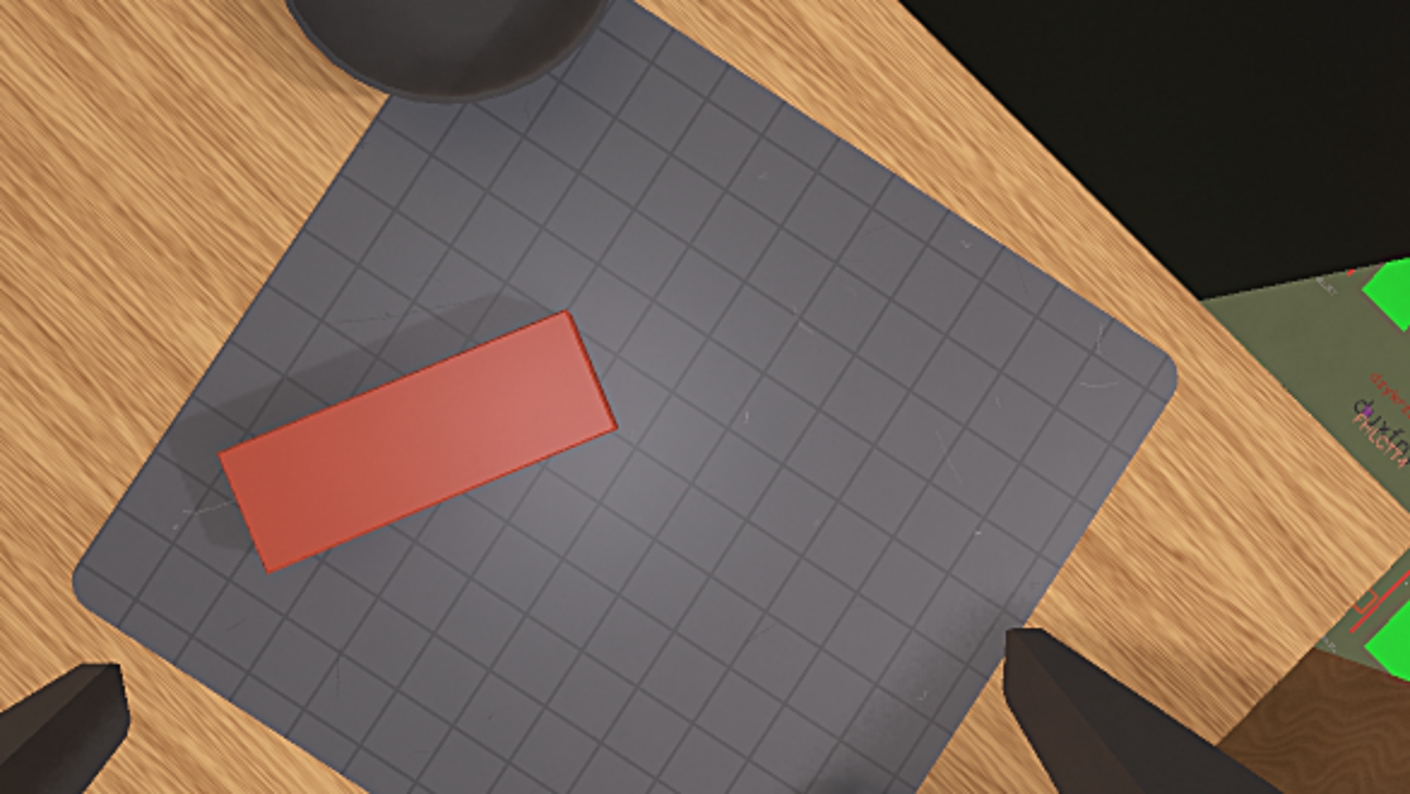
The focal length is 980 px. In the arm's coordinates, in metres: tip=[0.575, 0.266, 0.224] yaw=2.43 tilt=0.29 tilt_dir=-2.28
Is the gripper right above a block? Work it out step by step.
Block: pixel (417, 441)
Going straight down, the gripper lands at: (630, 480)
Error right in the image: about -0.084 m
Error up in the image: about 0.021 m
Image right, in the arm's axes = (cos(yaw), sin(yaw)) = (cos(2.43), sin(2.43)) = (-0.757, 0.653)
Image up, in the arm's axes = (-sin(yaw), cos(yaw)) = (-0.653, -0.757)
Move = error right * image right + error up * image up = -0.084 * (-0.757, 0.653) + 0.021 * (-0.653, -0.757) = (0.050, -0.071) m
Target = tip + move = (0.575, 0.266) + (0.050, -0.071) = (0.625, 0.195) m
Distance to move = sqrt(0.050^2 + (-0.071)^2) = 0.087 m
Lined up (within 0.02 m)? 0.087 >= 0.02, so no
